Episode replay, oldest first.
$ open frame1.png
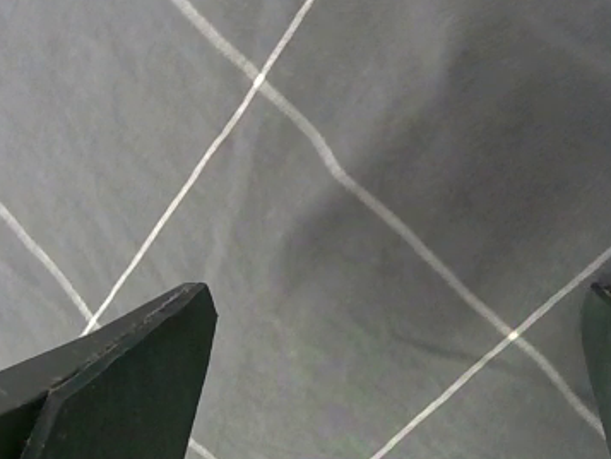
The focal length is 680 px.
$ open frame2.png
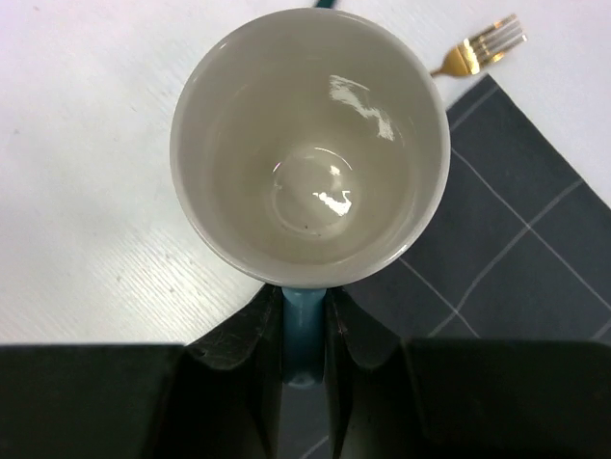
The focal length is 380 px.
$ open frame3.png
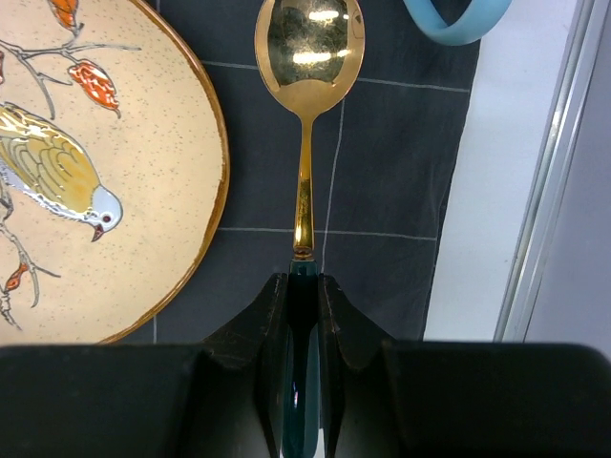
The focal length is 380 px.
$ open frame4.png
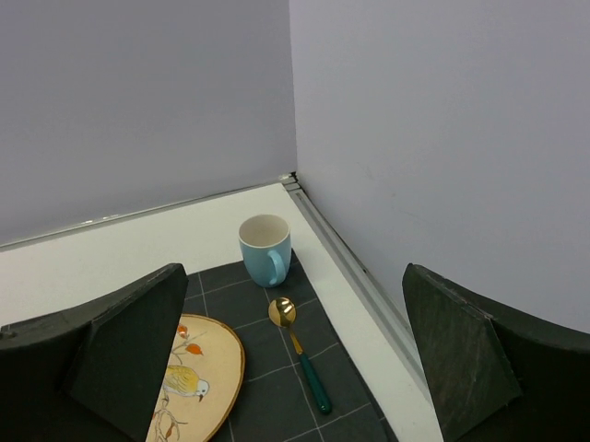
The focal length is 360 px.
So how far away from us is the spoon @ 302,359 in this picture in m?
Around 0.486 meters

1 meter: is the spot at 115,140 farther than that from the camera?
No

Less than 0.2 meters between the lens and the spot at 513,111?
No

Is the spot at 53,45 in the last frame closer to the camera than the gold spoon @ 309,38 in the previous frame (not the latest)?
No

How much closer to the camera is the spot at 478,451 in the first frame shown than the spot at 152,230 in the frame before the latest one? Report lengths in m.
0.033 meters

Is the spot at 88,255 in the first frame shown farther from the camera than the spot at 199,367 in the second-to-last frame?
Yes

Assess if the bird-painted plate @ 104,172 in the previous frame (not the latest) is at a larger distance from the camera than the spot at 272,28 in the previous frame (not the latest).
Yes

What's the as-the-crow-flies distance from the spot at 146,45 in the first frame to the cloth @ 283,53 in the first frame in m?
Around 0.041 meters

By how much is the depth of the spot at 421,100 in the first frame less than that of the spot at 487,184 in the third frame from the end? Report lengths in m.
0.139 meters

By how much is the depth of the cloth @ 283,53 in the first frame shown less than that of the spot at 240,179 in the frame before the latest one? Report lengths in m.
0.045 meters

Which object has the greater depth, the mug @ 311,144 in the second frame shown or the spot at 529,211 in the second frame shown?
The spot at 529,211 in the second frame shown

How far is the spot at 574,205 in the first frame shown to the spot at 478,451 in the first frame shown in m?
Around 0.067 meters

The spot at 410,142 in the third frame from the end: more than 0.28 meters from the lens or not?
No

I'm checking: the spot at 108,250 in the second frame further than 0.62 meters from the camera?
No

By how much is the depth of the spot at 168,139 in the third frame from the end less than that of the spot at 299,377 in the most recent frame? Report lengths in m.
0.196 meters

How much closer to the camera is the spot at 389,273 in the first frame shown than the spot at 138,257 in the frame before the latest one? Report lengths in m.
0.036 meters

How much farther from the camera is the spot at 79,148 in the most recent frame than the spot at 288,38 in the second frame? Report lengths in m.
0.582 meters

